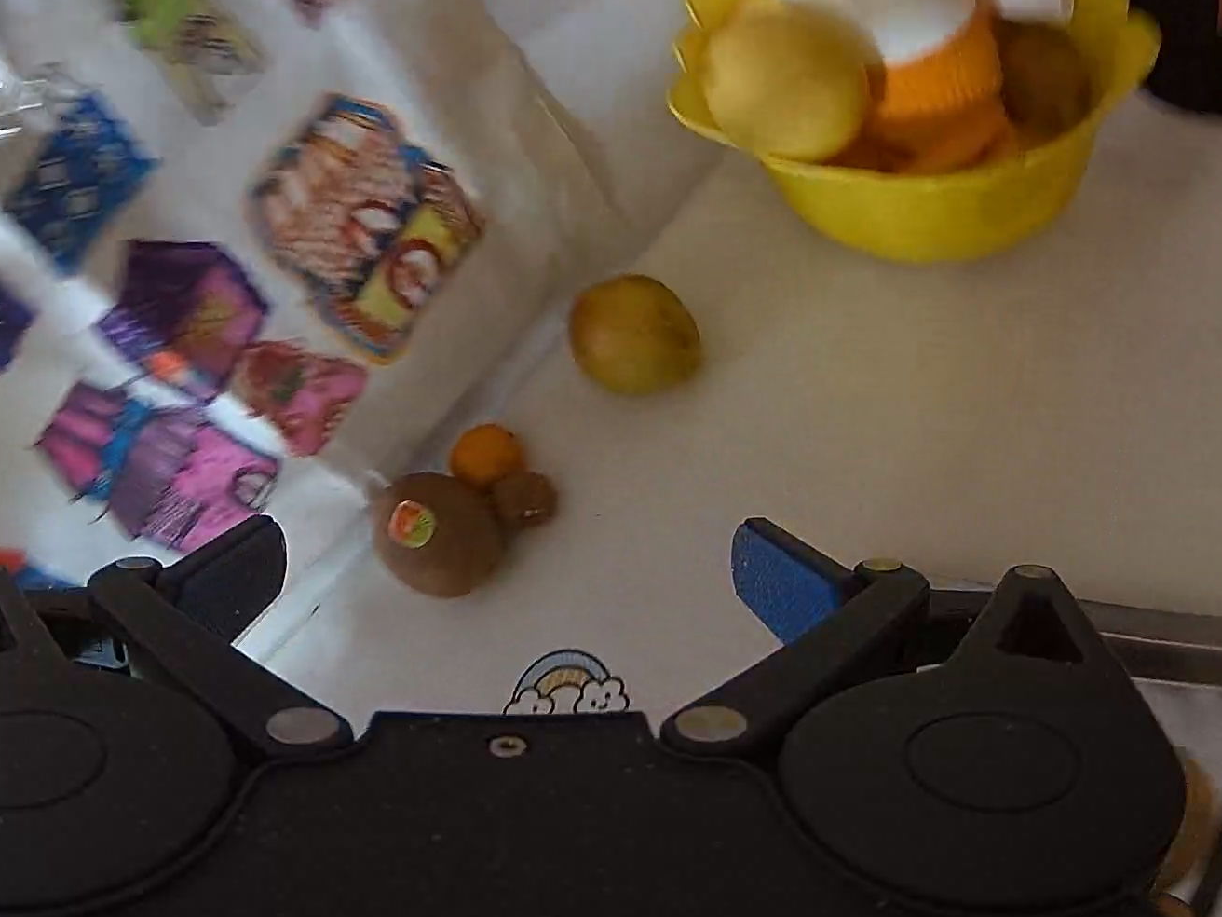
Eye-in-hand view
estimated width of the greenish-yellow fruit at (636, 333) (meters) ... 0.06
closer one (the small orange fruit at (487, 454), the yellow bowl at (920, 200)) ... yellow bowl
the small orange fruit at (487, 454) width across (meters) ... 0.04
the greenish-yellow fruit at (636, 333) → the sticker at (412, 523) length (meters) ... 0.13
